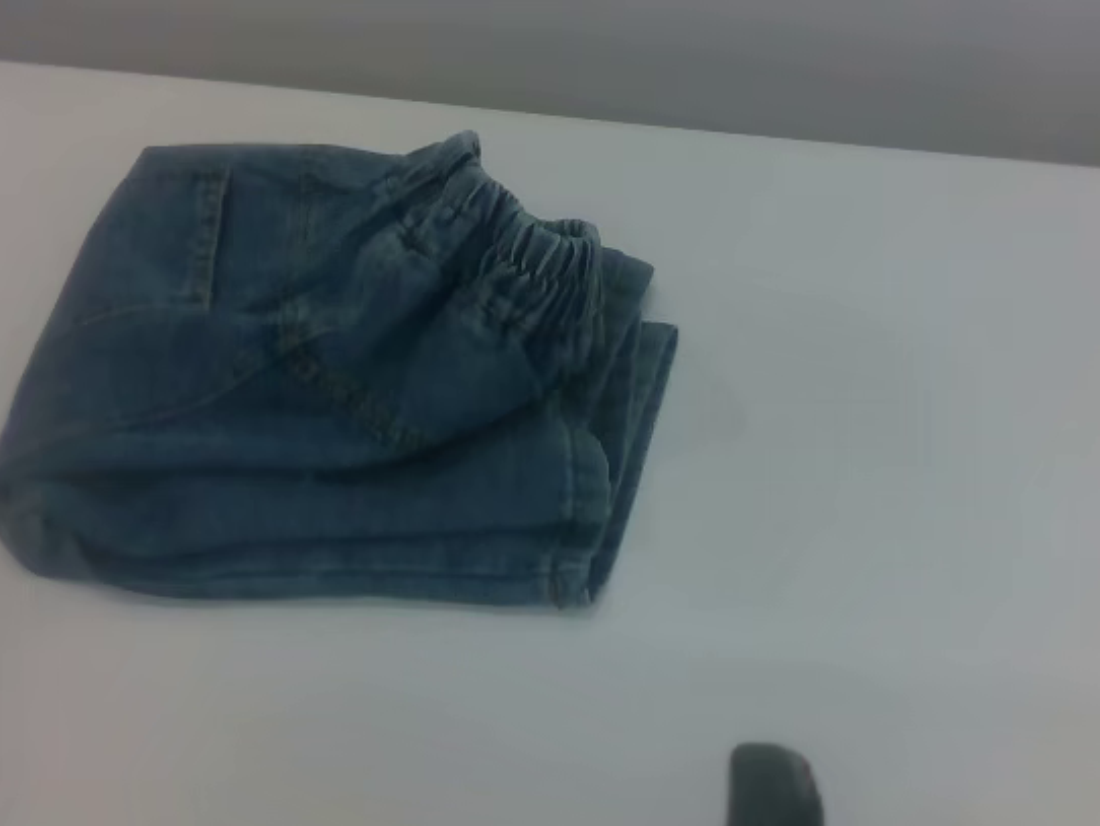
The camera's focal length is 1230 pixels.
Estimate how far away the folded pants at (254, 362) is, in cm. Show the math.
Actual span ≈ 29.1 cm
Edges: (30, 357), (667, 374)
Span in pixels = √((667 - 30)² + (374 - 357)²) = 637 px
Depth = focal length × actual span / span in pixels = 1230 × 29.1 / 637 = 56.2 cm
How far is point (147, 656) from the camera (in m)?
0.496
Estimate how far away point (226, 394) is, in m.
0.535
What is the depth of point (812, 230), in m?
0.699
